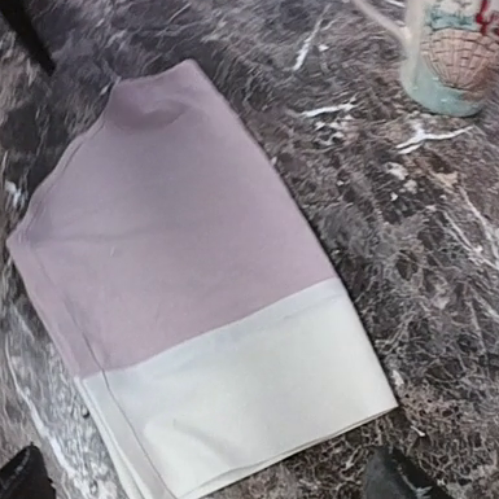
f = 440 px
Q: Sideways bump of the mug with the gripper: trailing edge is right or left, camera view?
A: left
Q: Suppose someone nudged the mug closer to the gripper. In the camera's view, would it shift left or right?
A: left
